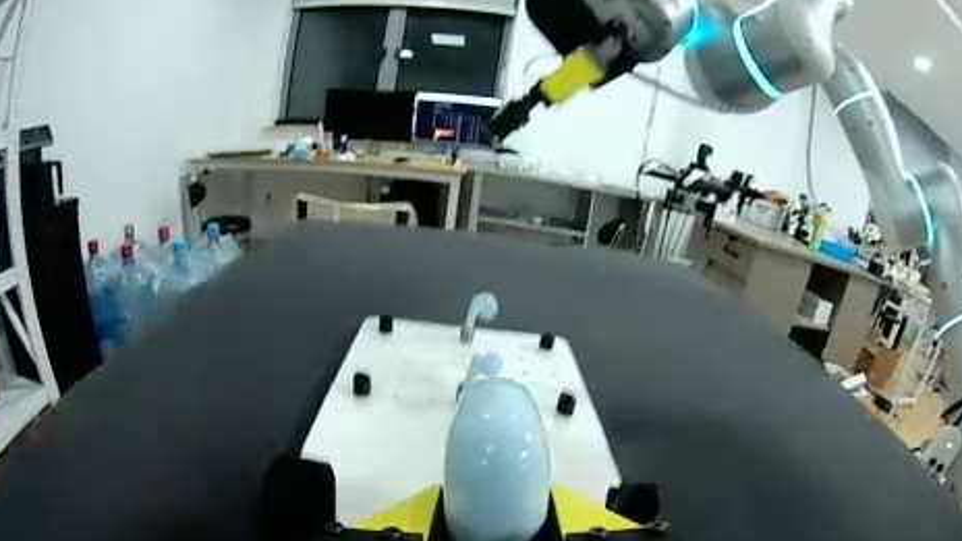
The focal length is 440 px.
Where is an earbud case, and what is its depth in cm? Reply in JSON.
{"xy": [496, 469], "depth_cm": 10.1}
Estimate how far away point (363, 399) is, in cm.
23.9
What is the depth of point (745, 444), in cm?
25.5
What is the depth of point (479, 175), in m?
2.448
